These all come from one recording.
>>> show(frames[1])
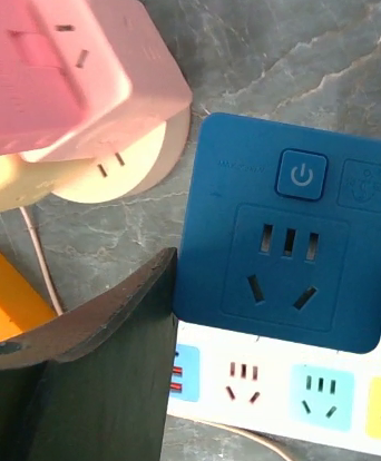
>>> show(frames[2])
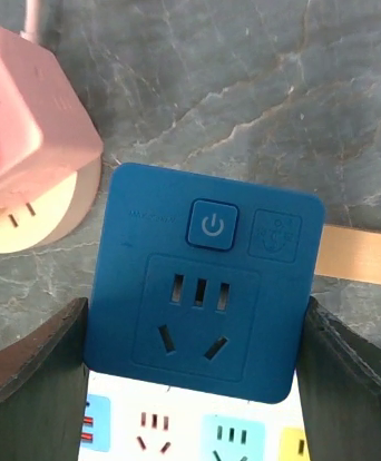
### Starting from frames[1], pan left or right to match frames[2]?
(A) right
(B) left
A

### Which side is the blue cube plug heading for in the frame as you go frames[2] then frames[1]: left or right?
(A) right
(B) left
A

